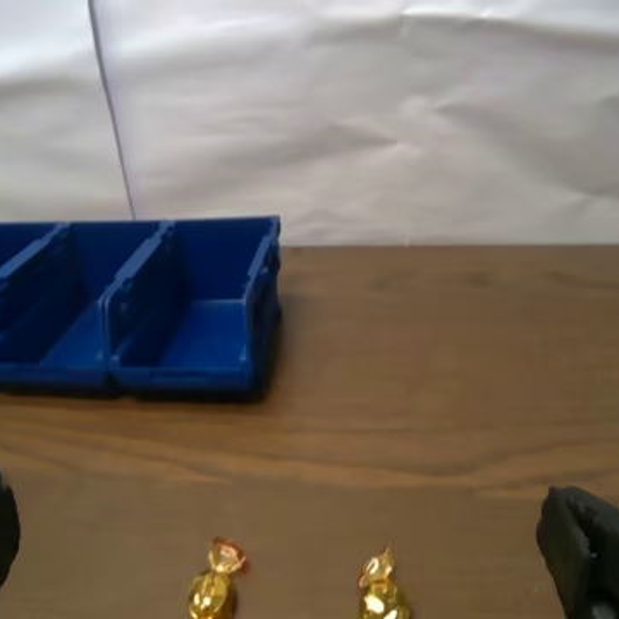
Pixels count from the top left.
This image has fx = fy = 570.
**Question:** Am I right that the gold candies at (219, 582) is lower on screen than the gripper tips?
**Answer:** yes

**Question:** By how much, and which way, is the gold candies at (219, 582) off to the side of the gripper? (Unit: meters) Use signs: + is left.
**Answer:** 0.033

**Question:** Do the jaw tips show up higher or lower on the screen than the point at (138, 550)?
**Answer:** higher

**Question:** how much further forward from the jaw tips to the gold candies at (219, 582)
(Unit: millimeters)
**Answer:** 98

